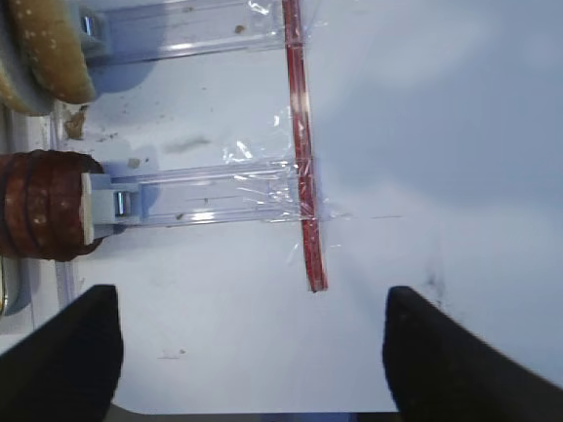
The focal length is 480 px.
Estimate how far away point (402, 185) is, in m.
0.288
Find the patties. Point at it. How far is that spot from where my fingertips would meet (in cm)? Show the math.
Where the fingertips would meet: pixel (252, 322), depth ≈ 11.9 cm
Patties: pixel (30, 206), depth ≈ 25.9 cm
Ahead = object depth - fingertip depth = 25.9 - 11.9 = 14.0 cm
Right of the fingertips ≈ -12.0 cm
Down from the fingertips ≈ -2.5 cm
Distance = √(ahead² + right² + down²) = √(14.0² + (-12.0)² + (-2.5)²) = 18.6 cm
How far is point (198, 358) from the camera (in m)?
0.310
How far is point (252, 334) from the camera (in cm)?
30.4
